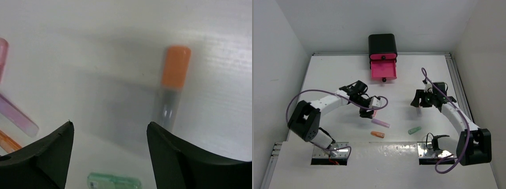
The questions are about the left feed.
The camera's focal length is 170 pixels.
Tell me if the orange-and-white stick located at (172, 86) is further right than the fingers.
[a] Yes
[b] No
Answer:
a
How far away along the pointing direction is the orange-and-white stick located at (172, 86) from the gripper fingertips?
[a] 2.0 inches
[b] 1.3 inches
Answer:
a
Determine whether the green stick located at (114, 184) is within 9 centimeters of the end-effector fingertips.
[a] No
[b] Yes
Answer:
a
